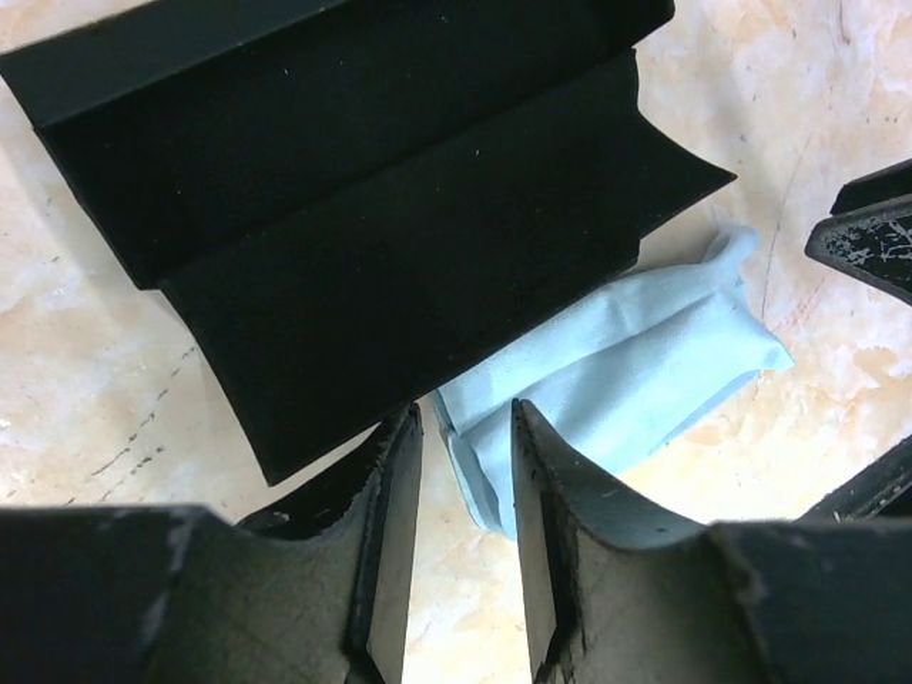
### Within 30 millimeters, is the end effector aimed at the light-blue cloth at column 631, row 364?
No.

